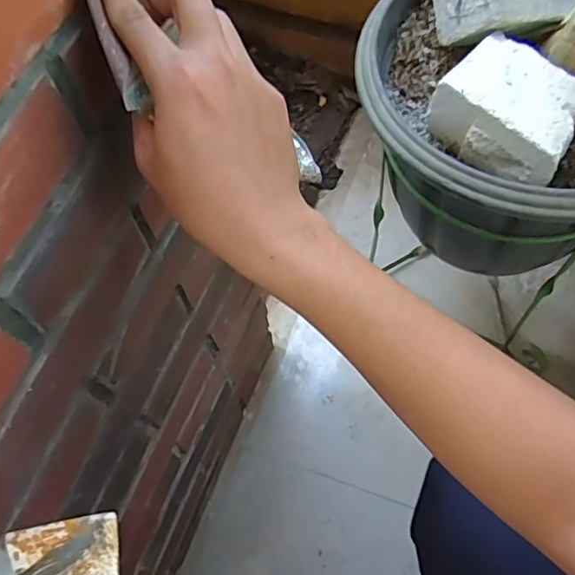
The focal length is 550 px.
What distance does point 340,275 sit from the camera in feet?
1.002

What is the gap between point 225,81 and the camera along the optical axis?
0.961 feet

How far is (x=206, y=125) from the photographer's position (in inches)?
11.28

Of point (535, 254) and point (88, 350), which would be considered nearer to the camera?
point (88, 350)

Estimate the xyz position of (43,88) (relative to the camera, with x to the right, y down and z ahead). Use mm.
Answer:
(-127, -104, 309)

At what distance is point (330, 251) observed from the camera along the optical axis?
31.0 centimetres

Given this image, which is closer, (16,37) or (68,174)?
(16,37)

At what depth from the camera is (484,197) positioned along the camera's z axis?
473 millimetres

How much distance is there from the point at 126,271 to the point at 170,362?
158mm

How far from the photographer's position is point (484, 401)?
0.995ft

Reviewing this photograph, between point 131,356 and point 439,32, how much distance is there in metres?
0.457

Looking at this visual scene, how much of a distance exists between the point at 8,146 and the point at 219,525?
0.673 m

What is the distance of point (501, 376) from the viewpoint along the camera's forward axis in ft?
1.028

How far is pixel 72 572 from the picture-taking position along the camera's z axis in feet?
0.908

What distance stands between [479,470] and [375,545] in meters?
0.537

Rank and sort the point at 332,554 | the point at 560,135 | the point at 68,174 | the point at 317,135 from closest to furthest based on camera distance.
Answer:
the point at 68,174
the point at 560,135
the point at 332,554
the point at 317,135

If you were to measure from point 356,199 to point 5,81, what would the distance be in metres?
0.835

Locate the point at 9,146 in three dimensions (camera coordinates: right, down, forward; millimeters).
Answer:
(-139, -71, 297)

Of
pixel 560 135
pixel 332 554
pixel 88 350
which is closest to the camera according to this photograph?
pixel 88 350

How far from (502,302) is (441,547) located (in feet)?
1.737

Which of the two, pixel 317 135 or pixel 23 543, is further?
pixel 317 135

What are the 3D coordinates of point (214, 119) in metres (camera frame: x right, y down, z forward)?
(-0.036, -0.085, 0.288)

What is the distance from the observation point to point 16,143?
0.302m
